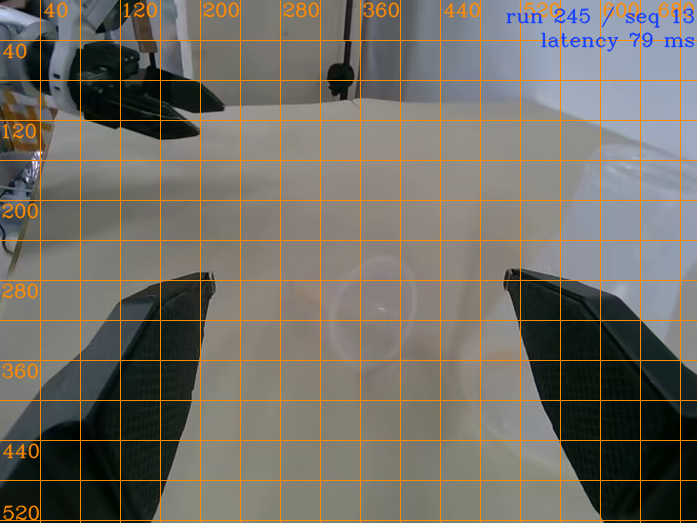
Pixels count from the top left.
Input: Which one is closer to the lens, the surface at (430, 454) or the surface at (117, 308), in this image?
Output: Pretty sure it's the surface at (117, 308).
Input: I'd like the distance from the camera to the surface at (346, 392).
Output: The surface at (346, 392) sits about 0.22 metres away.
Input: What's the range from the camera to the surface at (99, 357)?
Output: Around 0.06 metres.
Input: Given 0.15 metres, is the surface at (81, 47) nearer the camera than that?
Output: no
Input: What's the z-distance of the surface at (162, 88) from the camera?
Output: About 0.35 metres.
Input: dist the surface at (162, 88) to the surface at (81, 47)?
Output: Roughly 0.06 metres.
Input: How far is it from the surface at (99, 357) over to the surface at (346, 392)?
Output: I'd say 0.17 metres.
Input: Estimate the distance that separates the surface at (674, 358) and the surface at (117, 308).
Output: The distance is about 0.09 metres.
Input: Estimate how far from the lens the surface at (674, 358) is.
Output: The camera is 0.06 metres from the surface at (674, 358).
